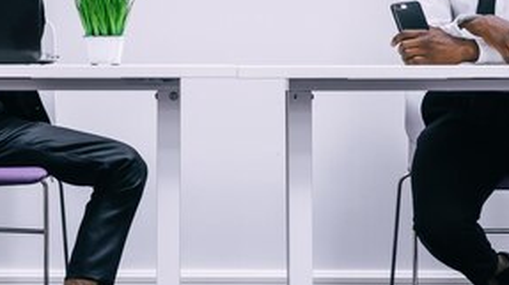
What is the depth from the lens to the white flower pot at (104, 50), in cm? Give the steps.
Edge pixels: (85, 48), (124, 48)
Real size parallel to the image plane ~ 8.4 cm
Size in pixels = 124 - 85 = 39 px
Focal length ~ 1140 px
Depth = focal length * real size / size in pixels = 1140 * 8.4 / 39 = 245.5 cm
